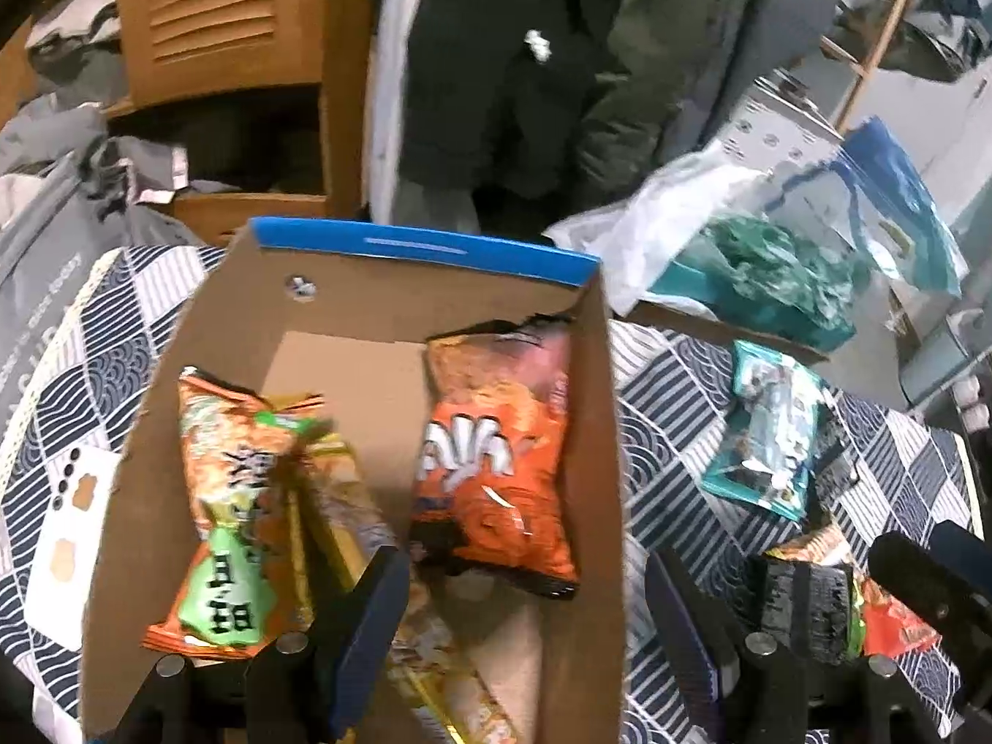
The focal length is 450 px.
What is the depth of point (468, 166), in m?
0.440
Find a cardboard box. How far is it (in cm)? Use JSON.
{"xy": [346, 335], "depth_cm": 31.4}
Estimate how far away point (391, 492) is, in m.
0.273
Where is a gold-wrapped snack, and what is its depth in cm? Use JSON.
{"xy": [427, 668], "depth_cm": 19.5}
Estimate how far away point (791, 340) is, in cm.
52.5
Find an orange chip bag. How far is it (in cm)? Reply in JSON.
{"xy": [484, 497], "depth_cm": 21.7}
